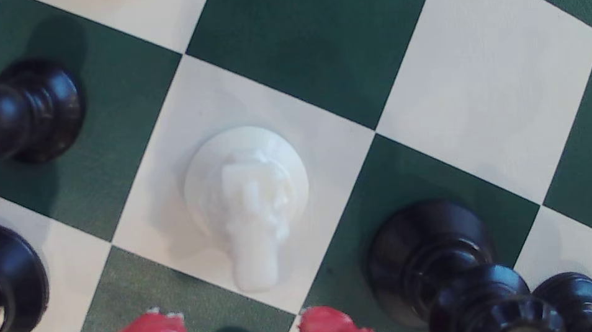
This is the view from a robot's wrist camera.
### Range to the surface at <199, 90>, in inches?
The z-distance from the camera to the surface at <199, 90> is 5.3in.

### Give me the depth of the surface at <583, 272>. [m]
The distance between the lens and the surface at <583, 272> is 0.147m.

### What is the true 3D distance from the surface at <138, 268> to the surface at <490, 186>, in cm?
The estimated distance from the surface at <490, 186> to the surface at <138, 268> is 6.8cm.

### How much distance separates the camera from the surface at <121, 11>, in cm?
Measured from the camera, the surface at <121, 11> is 13.3cm away.

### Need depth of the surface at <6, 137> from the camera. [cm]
The surface at <6, 137> has a depth from the camera of 10.7cm.

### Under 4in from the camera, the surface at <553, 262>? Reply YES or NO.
NO

